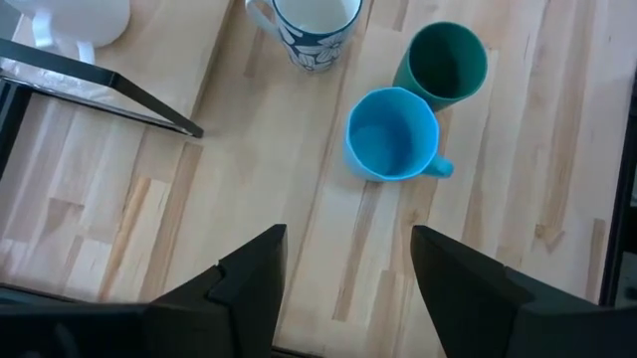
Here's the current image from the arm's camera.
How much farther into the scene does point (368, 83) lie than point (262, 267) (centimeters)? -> 32.3
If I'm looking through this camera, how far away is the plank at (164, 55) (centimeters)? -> 34.1
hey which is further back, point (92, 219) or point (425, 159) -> point (92, 219)
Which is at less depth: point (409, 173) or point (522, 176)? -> point (409, 173)
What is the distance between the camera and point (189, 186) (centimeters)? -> 37.6
